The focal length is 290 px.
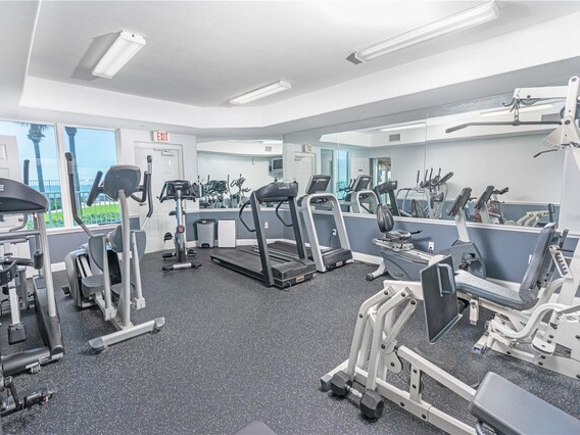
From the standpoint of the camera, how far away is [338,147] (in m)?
5.94

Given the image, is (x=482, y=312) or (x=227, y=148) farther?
(x=227, y=148)

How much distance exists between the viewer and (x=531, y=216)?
3.90m

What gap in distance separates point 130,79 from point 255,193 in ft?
7.53

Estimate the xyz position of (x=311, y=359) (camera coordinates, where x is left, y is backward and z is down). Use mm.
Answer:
(-170, -2348, 1136)

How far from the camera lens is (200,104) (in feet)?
17.1

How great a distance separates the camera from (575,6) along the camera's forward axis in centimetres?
257

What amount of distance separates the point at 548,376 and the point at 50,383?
3554 millimetres

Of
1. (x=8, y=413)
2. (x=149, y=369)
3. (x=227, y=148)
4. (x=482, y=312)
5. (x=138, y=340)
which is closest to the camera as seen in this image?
(x=8, y=413)

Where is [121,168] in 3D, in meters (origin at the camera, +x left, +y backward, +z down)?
(1.45, -2.44, -0.42)

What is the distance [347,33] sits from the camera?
286cm

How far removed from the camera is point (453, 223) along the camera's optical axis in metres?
4.10

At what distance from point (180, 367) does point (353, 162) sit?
16.1ft

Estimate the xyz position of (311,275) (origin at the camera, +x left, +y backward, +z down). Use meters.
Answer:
(-0.31, -4.24, 0.83)

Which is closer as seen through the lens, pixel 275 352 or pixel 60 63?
pixel 275 352

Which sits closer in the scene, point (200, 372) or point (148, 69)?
point (200, 372)

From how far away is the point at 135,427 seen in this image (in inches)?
66.4

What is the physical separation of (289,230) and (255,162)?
3817 mm

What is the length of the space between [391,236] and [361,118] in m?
2.25

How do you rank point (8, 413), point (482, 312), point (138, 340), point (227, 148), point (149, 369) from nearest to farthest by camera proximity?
point (8, 413) < point (149, 369) < point (138, 340) < point (482, 312) < point (227, 148)

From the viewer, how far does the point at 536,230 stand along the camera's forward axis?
3.49m

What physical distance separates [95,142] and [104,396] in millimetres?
4756

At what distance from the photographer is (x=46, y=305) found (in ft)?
9.25
